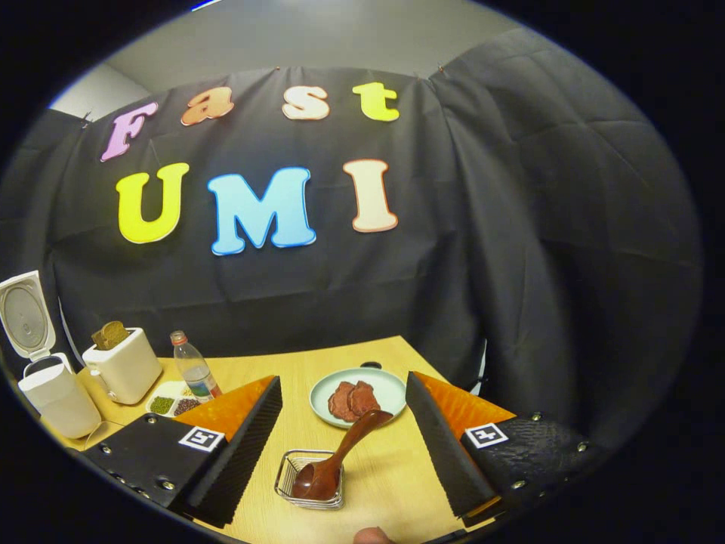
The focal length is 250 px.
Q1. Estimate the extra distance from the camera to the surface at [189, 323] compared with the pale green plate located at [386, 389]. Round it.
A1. 9 inches.

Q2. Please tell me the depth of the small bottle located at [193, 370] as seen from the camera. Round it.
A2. 13 inches.

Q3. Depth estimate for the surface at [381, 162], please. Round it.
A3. 32 inches.

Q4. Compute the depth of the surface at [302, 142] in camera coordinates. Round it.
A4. 29 inches.

